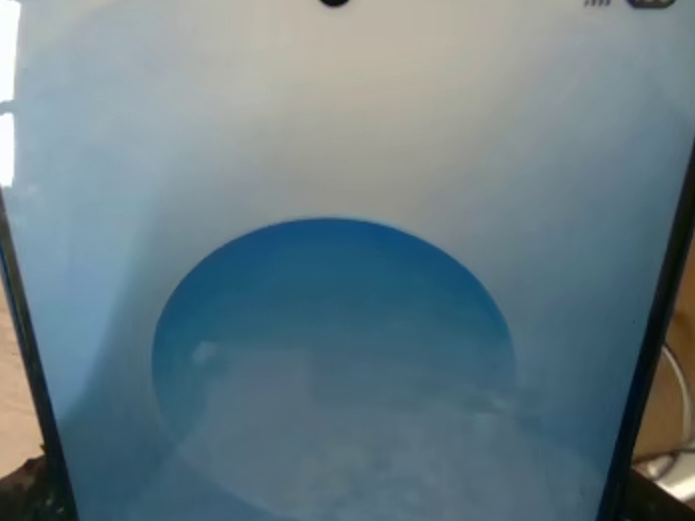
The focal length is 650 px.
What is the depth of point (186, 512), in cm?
9.2
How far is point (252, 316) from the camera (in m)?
0.078
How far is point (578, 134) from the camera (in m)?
0.067
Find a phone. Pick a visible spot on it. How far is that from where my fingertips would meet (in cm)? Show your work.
Where the fingertips would meet: at (341, 498), depth ≈ 9.5 cm
Phone: at (340, 136), depth ≈ 6.8 cm
Forward = object depth - fingertip depth = 6.8 - 9.5 = -2.7 cm
Right of the fingertips ≈ 0.0 cm
Down from the fingertips ≈ -4.8 cm
Distance = sqrt(forward^2 + right^2 + down^2) = sqrt((-2.7)^2 + 0.0^2 + (-4.8)^2) = 5.5 cm
